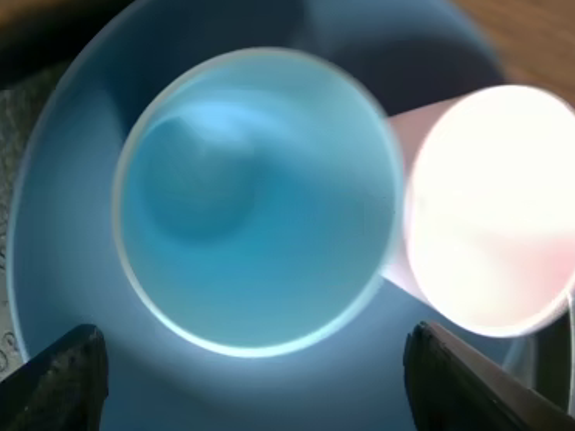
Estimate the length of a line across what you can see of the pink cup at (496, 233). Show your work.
Real size ≈ 7.5 cm
Opposite edges: (494, 337), (501, 86)
Size in the image = sqrt((501 - 494)^2 + (337 - 86)^2) = 251 px
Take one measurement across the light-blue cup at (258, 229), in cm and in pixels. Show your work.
Real size ≈ 7.6 cm
Opposite edges: (258, 48), (258, 355)
Size in the image = 355 - 48 = 307 px
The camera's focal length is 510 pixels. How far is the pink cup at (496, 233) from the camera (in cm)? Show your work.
Depth = focal length * real size / size in the image = 510 * 7.5 / 251 = 15.2 cm
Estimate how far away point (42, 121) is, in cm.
14.3
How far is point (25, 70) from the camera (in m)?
0.18
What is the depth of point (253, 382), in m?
0.21
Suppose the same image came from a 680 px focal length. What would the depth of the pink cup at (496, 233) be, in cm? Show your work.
Depth = focal length * real size / size in the image = 680 * 7.5 / 251 = 20.3 cm
